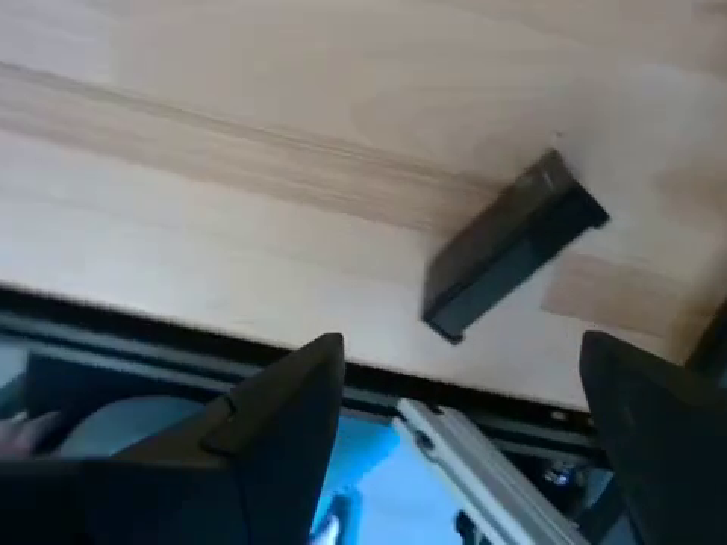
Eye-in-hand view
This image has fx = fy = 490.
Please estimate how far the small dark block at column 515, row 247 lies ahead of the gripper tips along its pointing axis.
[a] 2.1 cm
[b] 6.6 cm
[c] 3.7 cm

[c]

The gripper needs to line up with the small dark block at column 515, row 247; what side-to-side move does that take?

right: 1.6 cm

